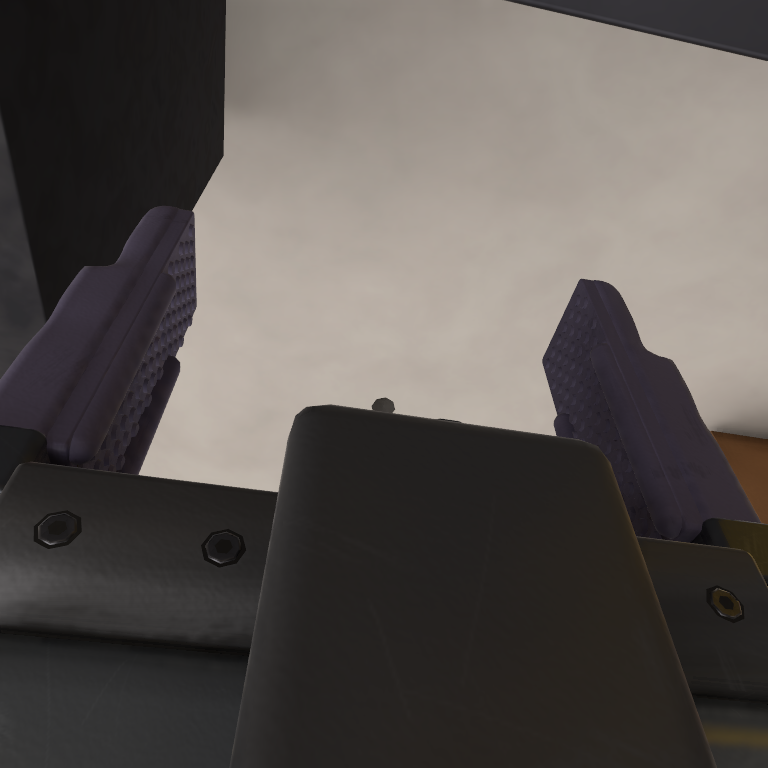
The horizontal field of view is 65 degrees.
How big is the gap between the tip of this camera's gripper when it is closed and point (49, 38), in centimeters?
34.7

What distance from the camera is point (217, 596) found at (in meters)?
0.06

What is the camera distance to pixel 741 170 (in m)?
1.07

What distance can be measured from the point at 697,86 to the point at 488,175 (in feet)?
1.16

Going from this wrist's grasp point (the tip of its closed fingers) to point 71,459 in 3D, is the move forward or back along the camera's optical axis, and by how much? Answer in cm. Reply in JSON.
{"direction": "back", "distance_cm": 6.8}

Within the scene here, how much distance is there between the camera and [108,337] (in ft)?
0.34

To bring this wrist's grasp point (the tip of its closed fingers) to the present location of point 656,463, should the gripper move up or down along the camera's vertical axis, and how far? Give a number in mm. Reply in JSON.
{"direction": "down", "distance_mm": 38}

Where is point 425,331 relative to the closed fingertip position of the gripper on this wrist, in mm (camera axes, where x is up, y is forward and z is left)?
(90, 1153, -90)

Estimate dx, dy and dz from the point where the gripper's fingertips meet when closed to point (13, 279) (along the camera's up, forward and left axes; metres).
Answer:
(0.045, 0.242, 0.244)

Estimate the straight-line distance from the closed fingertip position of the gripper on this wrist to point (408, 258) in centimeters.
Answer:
106.2

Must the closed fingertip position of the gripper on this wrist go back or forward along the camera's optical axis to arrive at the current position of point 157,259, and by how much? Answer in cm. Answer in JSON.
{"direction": "back", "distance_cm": 3.2}

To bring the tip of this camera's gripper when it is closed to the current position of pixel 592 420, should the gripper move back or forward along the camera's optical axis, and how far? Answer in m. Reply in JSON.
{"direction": "back", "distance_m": 0.023}

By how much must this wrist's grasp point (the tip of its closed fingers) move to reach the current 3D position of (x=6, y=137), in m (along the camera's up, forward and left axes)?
(0.114, 0.182, 0.211)

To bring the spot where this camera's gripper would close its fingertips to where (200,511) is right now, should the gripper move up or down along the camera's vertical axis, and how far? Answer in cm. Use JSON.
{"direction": "down", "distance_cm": 3.9}

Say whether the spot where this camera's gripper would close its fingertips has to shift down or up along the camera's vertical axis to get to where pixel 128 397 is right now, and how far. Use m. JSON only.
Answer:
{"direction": "down", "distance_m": 0.026}

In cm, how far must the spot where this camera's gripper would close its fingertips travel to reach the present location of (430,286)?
109.7

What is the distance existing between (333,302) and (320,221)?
7.18 inches

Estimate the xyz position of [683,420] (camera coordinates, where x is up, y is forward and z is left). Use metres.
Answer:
(-0.007, 0.116, -0.057)

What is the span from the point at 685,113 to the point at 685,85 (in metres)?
0.04

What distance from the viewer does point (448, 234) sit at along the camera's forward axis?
45.60 inches
